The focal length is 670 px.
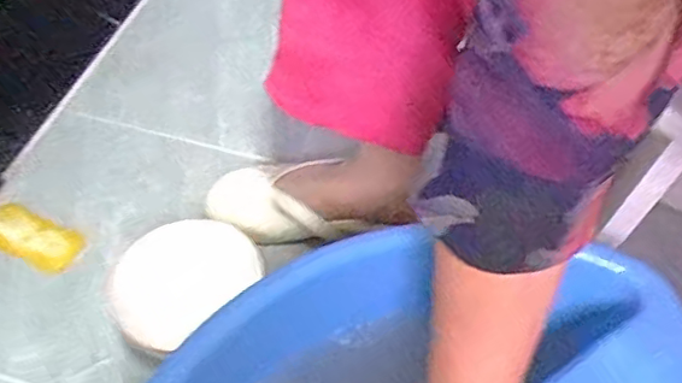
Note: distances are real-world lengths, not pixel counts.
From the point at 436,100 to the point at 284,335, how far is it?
8.65 inches

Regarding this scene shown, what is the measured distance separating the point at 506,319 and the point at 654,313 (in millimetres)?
162

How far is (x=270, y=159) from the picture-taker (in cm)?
75.0

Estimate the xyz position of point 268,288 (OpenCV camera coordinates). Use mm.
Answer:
(-50, 67, 467)

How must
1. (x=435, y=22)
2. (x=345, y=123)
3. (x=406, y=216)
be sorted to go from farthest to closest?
(x=406, y=216), (x=345, y=123), (x=435, y=22)

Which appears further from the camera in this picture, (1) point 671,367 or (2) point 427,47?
(2) point 427,47

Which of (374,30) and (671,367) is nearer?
(671,367)

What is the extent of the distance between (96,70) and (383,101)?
1.422ft

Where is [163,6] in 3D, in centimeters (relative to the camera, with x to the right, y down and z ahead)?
(-21.1, -22.0, 82.3)

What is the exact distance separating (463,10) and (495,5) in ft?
0.708

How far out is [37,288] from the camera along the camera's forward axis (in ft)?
2.140

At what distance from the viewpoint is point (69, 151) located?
769 millimetres

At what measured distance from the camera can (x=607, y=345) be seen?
446mm

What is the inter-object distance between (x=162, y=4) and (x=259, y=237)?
33.9 cm

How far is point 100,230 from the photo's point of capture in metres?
0.702

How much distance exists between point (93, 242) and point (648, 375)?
52.5 centimetres

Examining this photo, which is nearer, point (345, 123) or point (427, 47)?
point (427, 47)

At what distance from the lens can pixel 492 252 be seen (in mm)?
322

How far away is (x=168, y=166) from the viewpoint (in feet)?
2.432

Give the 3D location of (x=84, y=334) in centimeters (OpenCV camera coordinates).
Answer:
(-23.2, 13.0, 62.2)

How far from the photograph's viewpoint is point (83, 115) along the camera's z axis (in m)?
0.796

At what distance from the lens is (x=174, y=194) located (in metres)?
0.731

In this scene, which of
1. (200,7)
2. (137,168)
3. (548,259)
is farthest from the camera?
(200,7)
